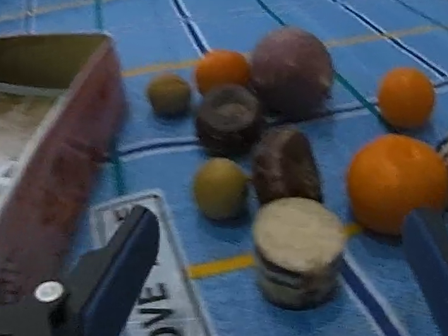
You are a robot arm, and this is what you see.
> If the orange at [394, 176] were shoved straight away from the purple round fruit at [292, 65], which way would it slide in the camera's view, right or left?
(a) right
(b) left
(a)
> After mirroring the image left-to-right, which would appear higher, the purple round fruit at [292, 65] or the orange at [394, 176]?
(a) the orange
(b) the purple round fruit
(b)
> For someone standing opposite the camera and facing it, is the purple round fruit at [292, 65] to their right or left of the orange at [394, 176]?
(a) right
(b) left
(a)
